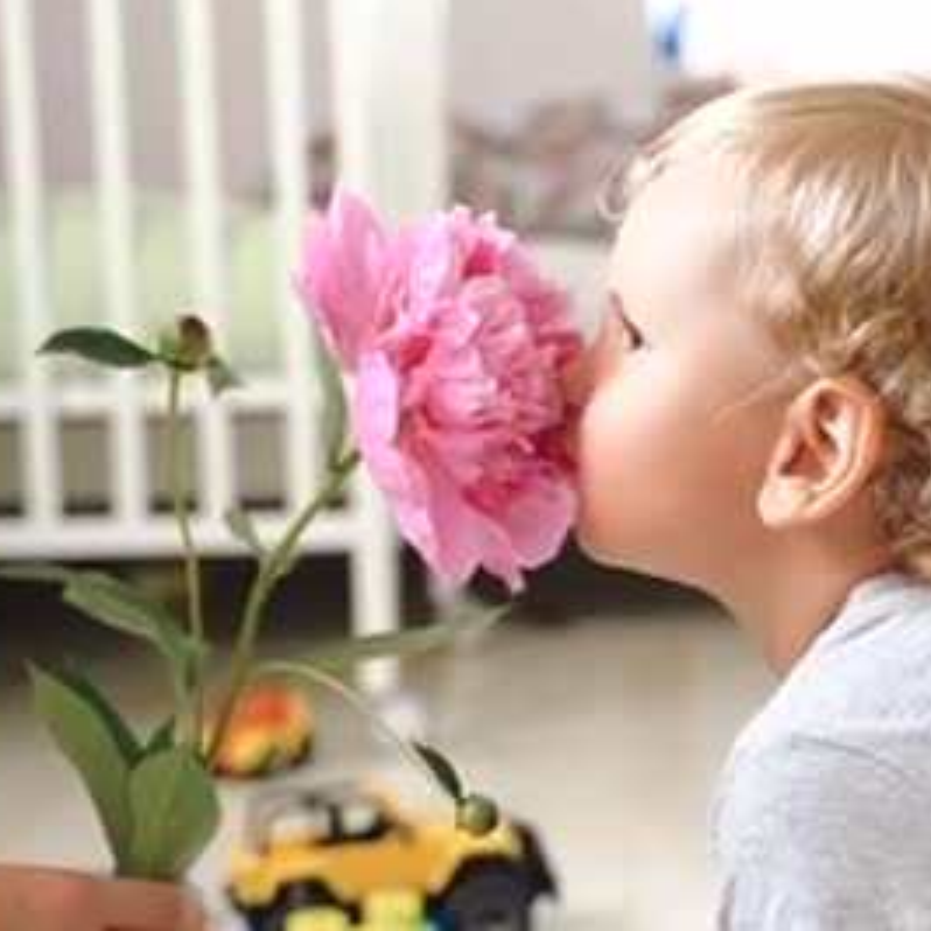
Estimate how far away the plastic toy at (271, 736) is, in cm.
214.3
